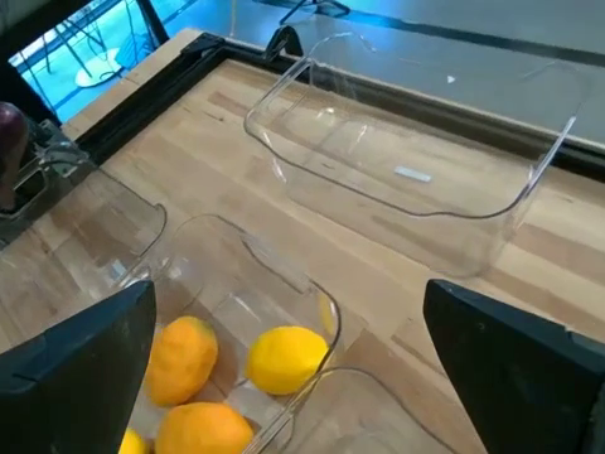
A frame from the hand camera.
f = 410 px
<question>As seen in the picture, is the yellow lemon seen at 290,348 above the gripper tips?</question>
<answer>No.</answer>
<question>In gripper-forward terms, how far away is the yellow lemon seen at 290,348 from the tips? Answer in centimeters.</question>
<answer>About 17.2 centimeters.</answer>
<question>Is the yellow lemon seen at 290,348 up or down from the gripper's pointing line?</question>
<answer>Down.</answer>
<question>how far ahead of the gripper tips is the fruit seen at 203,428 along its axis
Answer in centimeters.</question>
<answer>About 13.2 centimeters.</answer>
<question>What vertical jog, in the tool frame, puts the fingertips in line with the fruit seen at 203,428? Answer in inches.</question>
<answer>7.3 inches down.</answer>
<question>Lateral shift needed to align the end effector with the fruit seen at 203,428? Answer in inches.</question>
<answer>2.0 inches to the left.</answer>
